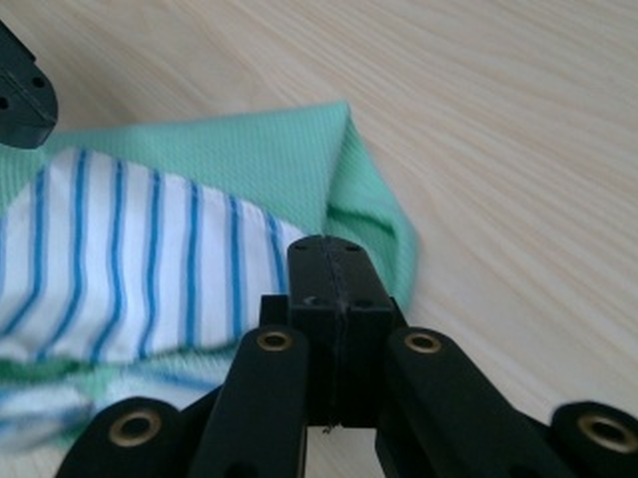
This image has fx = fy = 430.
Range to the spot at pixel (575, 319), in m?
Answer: 0.171
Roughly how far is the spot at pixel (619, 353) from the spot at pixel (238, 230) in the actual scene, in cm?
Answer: 14.8
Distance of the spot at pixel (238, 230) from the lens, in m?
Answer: 0.175
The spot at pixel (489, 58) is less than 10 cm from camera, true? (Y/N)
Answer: N
